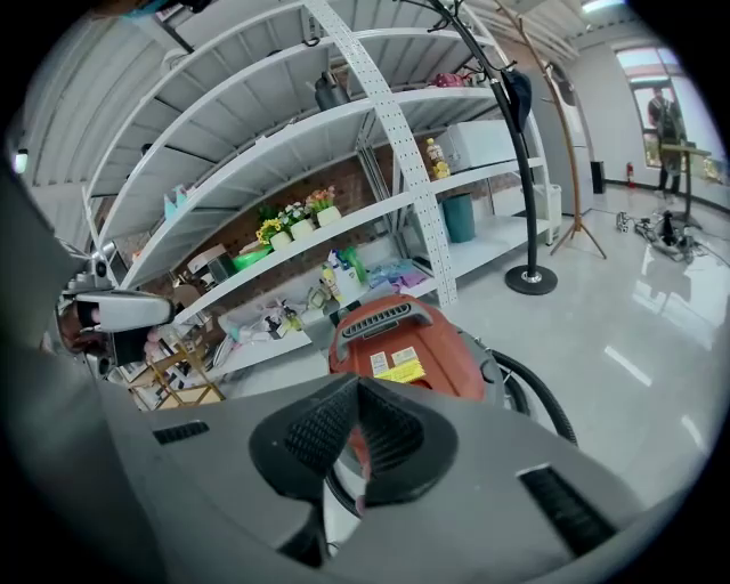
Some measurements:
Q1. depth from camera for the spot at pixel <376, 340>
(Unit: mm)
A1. About 259 millimeters.

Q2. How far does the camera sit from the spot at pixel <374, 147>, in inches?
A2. About 39.5 inches.

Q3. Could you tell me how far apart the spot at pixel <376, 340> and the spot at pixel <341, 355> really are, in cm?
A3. Roughly 5.9 centimeters in a straight line.

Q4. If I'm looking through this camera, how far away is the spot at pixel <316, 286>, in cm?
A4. Close to 138.3 centimeters.

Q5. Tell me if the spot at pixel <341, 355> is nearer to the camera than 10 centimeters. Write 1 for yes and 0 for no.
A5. 0

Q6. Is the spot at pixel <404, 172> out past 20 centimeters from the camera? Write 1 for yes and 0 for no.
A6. 1

